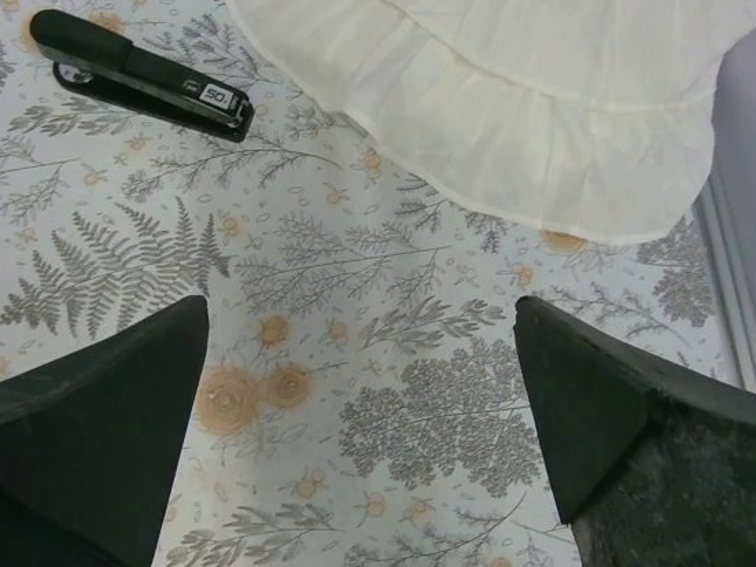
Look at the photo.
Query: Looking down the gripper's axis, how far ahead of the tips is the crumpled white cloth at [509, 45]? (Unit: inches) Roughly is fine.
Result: Approximately 11 inches
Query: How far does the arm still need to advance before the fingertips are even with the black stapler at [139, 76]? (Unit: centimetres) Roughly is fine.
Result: Approximately 24 centimetres
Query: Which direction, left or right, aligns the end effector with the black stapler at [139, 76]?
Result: Left
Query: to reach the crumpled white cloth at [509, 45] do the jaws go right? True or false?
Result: True
